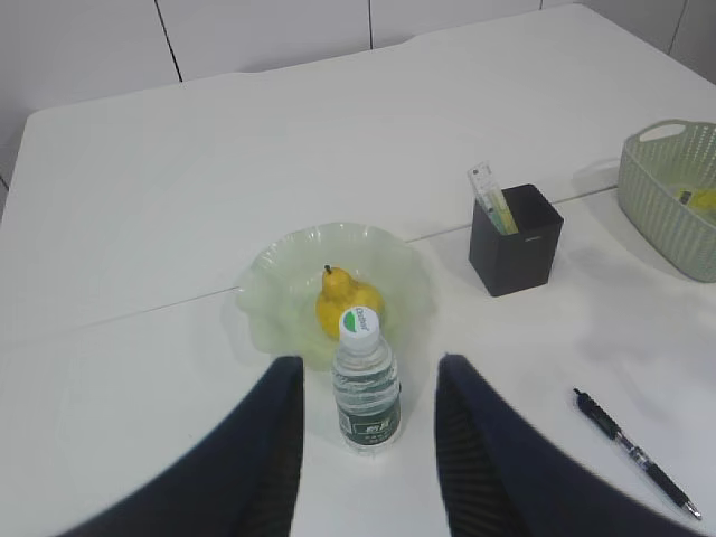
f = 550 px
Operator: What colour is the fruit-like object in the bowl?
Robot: Yellow
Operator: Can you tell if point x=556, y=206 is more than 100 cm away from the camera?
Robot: No
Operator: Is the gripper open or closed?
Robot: The gripper is open.
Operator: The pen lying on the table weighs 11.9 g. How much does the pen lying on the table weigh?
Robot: The pen lying on the table weighs 11.9 g.
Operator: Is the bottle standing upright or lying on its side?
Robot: The bottle is standing upright.
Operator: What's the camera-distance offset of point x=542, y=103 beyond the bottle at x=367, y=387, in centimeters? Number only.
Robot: 51.2
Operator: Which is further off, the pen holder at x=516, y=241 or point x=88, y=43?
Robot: point x=88, y=43
